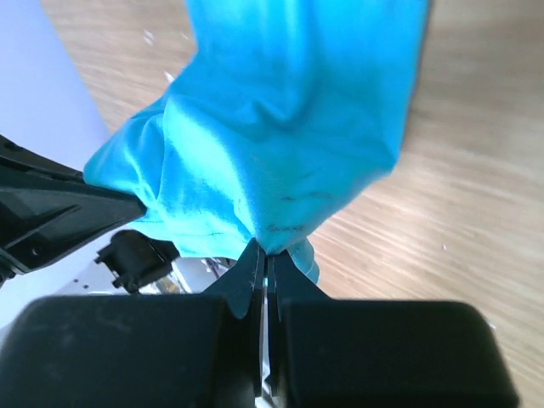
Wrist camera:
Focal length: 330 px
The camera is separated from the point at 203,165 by seventeen centimetres.
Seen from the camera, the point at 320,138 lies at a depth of twenty centimetres.
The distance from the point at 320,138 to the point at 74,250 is seventeen centimetres.
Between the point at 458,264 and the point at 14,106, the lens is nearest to the point at 458,264.
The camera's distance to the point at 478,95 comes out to fifteen centimetres.
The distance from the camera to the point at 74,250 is twenty-one centimetres.
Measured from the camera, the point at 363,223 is twenty-six centimetres away.
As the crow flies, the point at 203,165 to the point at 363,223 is fourteen centimetres.
